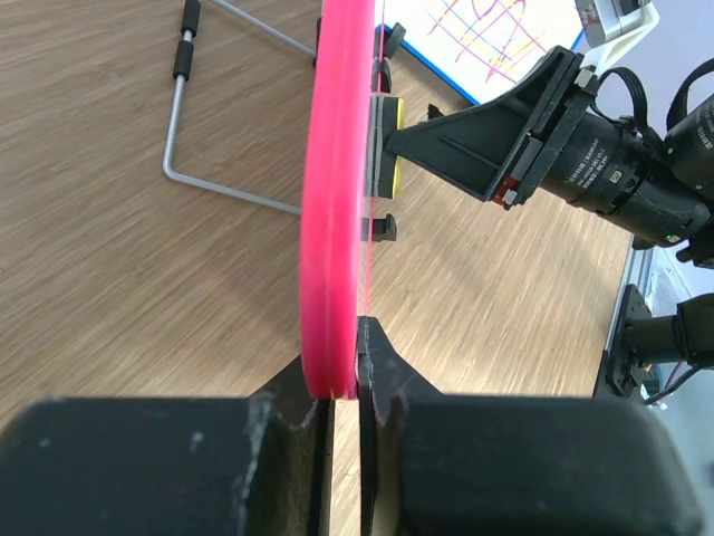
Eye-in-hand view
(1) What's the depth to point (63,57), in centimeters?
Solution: Somewhere near 24.8 cm.
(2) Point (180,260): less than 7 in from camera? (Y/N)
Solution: N
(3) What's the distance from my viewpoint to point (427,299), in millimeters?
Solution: Roughly 389 mm from the viewpoint.
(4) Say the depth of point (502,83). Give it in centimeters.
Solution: Around 48.1 cm.
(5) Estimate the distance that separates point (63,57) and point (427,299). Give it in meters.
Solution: Around 0.308 m, point to point.
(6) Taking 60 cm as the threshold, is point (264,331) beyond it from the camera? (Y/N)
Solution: N
